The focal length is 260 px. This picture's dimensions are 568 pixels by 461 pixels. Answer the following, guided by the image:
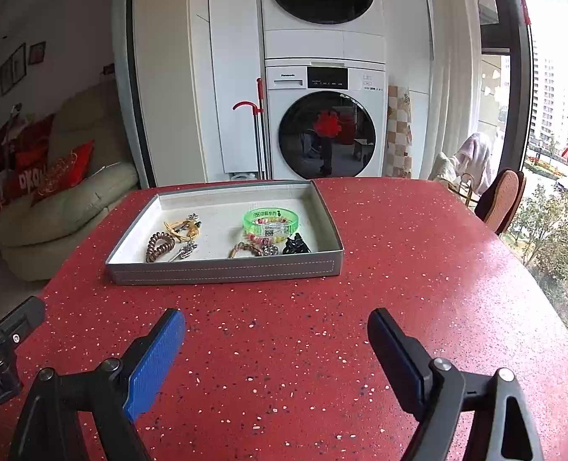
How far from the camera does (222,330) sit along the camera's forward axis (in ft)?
0.739

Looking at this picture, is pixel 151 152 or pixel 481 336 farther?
pixel 151 152

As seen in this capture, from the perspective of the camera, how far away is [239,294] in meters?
0.266

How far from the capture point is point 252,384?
0.178 meters

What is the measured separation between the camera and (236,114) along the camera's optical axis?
1.184 m

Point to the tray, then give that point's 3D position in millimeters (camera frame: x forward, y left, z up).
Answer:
(224, 271), at (270, 64, -44)

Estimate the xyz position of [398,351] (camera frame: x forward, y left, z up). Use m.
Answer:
(0.078, -0.041, -0.043)

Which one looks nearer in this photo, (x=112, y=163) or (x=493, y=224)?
(x=493, y=224)

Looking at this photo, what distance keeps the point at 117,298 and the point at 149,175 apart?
0.961 m

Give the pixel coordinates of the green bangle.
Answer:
(271,220)

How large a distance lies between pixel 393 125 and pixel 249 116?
0.749 metres

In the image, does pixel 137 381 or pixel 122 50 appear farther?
pixel 122 50

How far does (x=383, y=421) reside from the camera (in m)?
0.142

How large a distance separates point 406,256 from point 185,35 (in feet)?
3.386

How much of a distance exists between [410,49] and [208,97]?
1.137 m

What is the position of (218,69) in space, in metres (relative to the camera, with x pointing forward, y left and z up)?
(1.052, 0.313, 0.798)

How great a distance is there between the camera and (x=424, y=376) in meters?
0.061

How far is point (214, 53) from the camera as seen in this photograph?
1003 millimetres

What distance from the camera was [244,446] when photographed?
0.433ft
